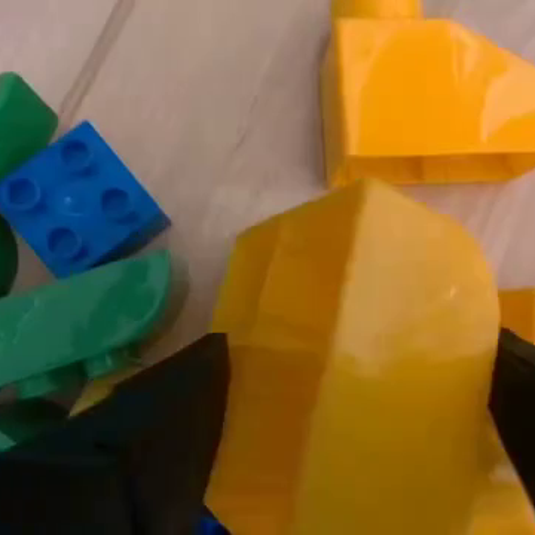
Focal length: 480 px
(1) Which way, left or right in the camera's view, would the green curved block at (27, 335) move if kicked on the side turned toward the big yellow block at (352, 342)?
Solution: Left
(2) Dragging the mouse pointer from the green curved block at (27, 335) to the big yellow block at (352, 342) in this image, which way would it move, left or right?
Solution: Right
